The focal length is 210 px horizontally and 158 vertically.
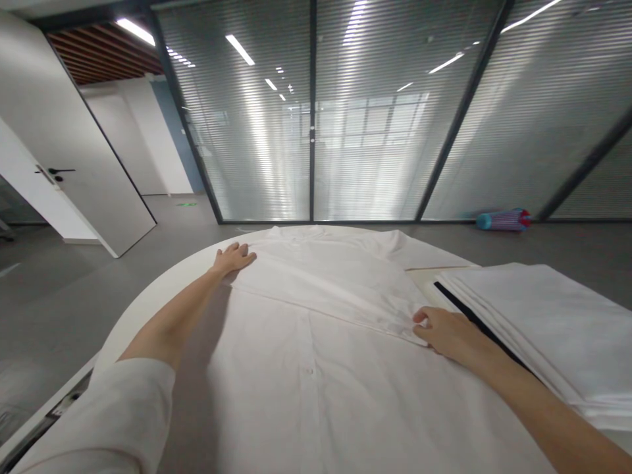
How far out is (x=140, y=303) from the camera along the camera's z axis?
401 millimetres

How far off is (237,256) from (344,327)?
1.081 feet

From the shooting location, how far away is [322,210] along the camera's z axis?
13.558ft

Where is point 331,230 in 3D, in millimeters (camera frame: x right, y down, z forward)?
(48, -30, 723)

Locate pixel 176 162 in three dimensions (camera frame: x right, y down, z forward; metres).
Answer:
(-2.375, -1.695, 3.193)

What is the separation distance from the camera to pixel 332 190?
441.8 centimetres

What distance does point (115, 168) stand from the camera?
174.1 centimetres

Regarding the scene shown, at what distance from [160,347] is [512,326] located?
46.0 centimetres

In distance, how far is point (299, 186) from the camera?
15.705ft

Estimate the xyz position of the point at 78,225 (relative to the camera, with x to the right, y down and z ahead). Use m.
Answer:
(-1.943, -0.125, 1.392)

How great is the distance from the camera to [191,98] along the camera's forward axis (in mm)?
1907

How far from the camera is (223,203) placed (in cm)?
353.0

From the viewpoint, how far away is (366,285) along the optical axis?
18.77 inches

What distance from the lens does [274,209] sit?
5013mm
